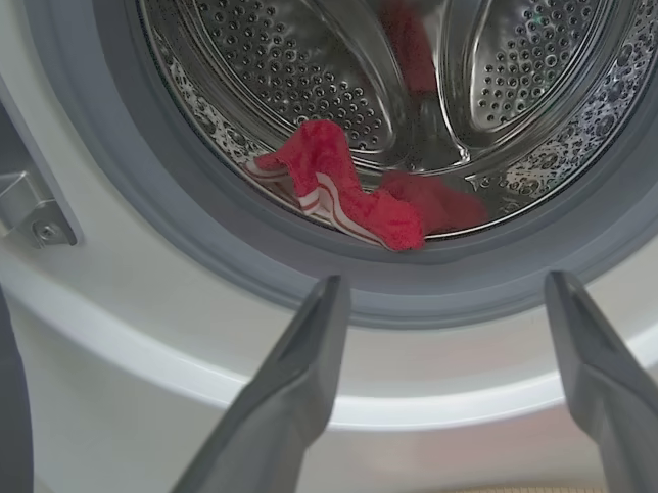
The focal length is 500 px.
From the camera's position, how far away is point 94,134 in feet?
0.899

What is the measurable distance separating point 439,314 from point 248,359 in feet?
0.416

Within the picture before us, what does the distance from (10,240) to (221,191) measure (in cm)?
11.2

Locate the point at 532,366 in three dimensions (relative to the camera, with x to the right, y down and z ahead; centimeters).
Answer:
(14.2, 8.6, 33.3)

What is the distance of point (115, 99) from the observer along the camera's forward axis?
26.4 centimetres

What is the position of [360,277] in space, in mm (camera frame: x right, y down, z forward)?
(20, 19, 314)

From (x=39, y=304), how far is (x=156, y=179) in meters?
0.106

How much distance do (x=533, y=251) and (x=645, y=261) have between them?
0.229 ft

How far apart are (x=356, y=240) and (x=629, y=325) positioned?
7.55 inches

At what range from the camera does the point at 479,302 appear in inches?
12.28

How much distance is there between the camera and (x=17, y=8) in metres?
0.231

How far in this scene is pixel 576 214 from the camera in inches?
11.39

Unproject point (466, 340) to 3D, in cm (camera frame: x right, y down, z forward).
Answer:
(9.3, 6.5, 33.2)

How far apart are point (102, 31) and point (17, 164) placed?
7.6 centimetres

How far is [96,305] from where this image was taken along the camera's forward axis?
326 millimetres

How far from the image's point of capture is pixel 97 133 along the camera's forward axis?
273 mm

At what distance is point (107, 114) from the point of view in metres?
0.268

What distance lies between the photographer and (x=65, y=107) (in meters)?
0.265
